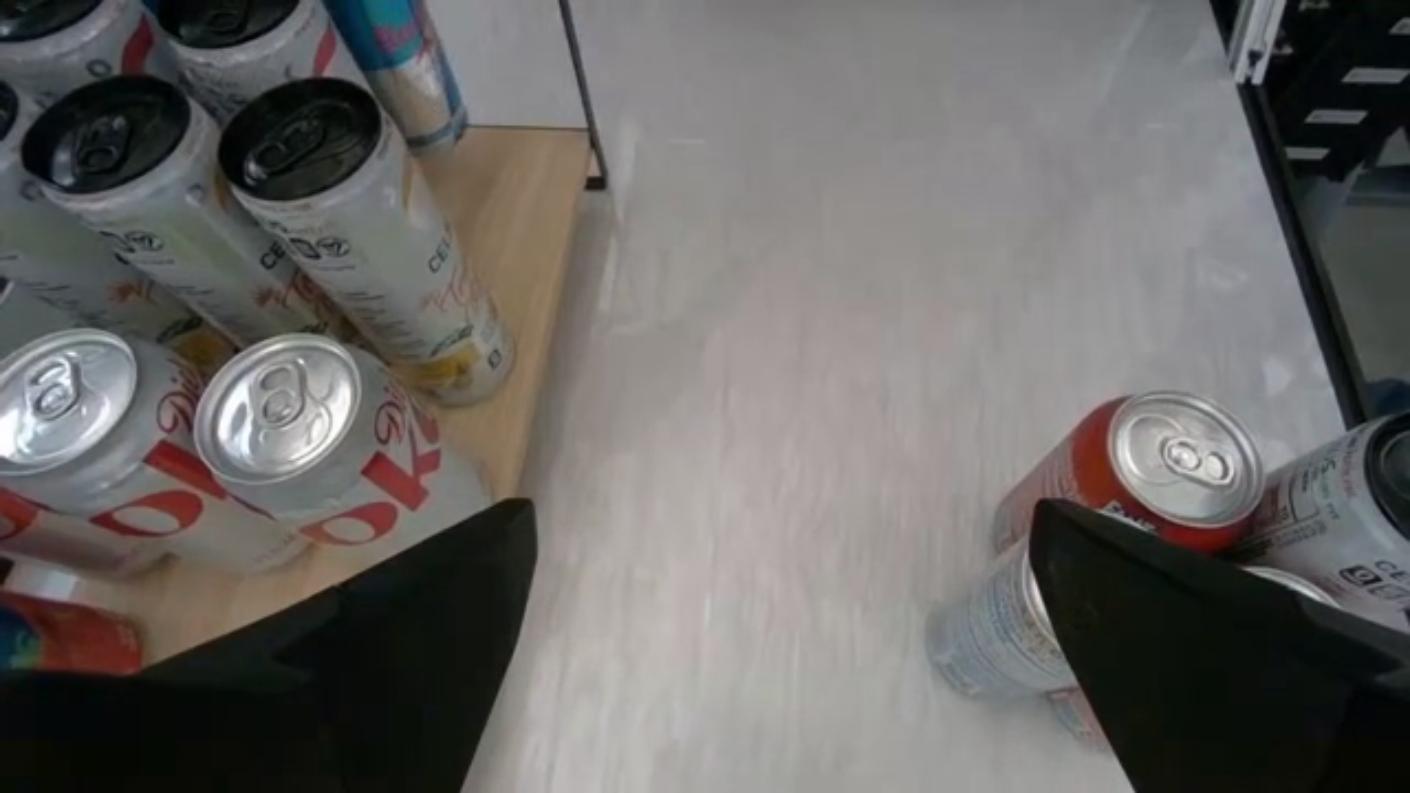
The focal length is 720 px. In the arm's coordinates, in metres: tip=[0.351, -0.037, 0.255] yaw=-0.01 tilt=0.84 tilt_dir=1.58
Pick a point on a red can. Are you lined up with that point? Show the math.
Red can: pixel (60, 637)
Spot straight below the gripper: (749, 703)
Gap right in the image: about -0.265 m
Gap up in the image: about 0.014 m
Image right, in the arm's axes = (cos(yaw), sin(yaw)) = (cos(-0.01), sin(-0.01)) = (1.000, -0.010)
Image up, in the arm's axes = (-sin(yaw), cos(yaw)) = (0.010, 1.000)
Move = gap right * image right + gap up * image up = -0.265 * (1.000, -0.010) + 0.014 * (0.010, 1.000) = (-0.265, 0.017) m
Goal = tip + move = (0.351, -0.037) + (-0.265, 0.017) = (0.086, -0.020) m
Distance to move = sqrt((-0.265)^2 + 0.017^2) = 0.266 m
Lined up (within 0.02 m)? 0.266 >= 0.02, so no
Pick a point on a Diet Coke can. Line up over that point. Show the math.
Diet Coke can: pixel (320, 441)
Spot straight below the gripper: (749, 703)
Gap right in the image: about -0.136 m
Gap up in the image: about 0.060 m
Image right, in the arm's axes = (cos(yaw), sin(yaw)) = (cos(-0.01), sin(-0.01)) = (1.000, -0.010)
Image up, in the arm's axes = (-sin(yaw), cos(yaw)) = (0.010, 1.000)
Move = gap right * image right + gap up * image up = -0.136 * (1.000, -0.010) + 0.060 * (0.010, 1.000) = (-0.135, 0.061) m
Goal = tip + move = (0.351, -0.037) + (-0.135, 0.061) = (0.216, 0.024) m
Distance to move = sqrt((-0.135)^2 + 0.061^2) = 0.148 m
Lined up before the move (within 0.02 m)? 0.148 >= 0.02, so no
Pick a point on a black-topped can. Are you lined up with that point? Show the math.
Black-topped can: pixel (252, 45)
Spot straight below the gripper: (749, 703)
Gap right in the image: about -0.181 m
Gap up in the image: about 0.203 m
Image right, in the arm's axes = (cos(yaw), sin(yaw)) = (cos(-0.01), sin(-0.01)) = (1.000, -0.010)
Image up, in the arm's axes = (-sin(yaw), cos(yaw)) = (0.010, 1.000)
Move = gap right * image right + gap up * image up = -0.181 * (1.000, -0.010) + 0.203 * (0.010, 1.000) = (-0.179, 0.205) m
Goal = tip + move = (0.351, -0.037) + (-0.179, 0.205) = (0.172, 0.168) m
Distance to move = sqrt((-0.179)^2 + 0.205^2) = 0.272 m
Lined up (within 0.02 m)? 0.272 >= 0.02, so no
